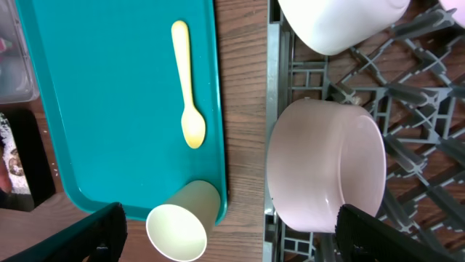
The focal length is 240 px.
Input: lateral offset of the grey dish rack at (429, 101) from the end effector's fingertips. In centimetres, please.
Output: 13.8 centimetres to the right, roughly.
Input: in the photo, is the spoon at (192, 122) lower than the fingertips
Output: No.
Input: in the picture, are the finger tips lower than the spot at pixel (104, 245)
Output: No.
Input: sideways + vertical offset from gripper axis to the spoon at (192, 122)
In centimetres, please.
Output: Shift 5.1 centimetres to the left and 4.8 centimetres down.
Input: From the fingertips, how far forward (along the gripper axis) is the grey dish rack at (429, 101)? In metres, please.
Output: 0.086 metres in the pointing direction.
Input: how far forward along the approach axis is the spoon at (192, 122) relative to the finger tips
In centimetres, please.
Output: It's 21.3 centimetres.
